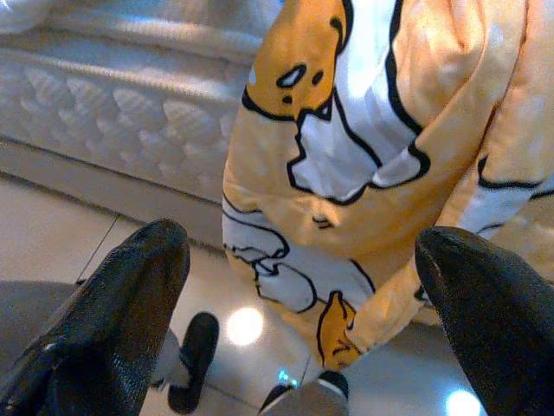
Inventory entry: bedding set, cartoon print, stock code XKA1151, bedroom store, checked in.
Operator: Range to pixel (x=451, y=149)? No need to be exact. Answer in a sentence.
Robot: Along the camera's viewing axis, pixel (x=451, y=149) is 7 inches out.
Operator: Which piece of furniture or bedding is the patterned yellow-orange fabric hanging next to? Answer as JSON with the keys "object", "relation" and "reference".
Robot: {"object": "patterned yellow-orange fabric", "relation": "next to", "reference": "mattress"}
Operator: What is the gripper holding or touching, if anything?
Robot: Nothing that can be clearly seen
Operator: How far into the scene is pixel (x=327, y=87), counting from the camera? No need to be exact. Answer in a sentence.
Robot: Relative to the camera, pixel (x=327, y=87) sits at a depth of 9 inches.
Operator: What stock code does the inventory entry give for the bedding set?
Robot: XKA1151
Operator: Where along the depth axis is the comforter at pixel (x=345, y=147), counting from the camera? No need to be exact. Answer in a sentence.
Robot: The distance from the camera to the comforter at pixel (x=345, y=147) comes out to 9 inches.
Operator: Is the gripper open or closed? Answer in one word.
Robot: Open
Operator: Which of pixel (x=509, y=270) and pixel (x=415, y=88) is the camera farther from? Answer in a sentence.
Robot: Ranking pixel (x=509, y=270) and pixel (x=415, y=88) by depth, the farther comes out as pixel (x=415, y=88).
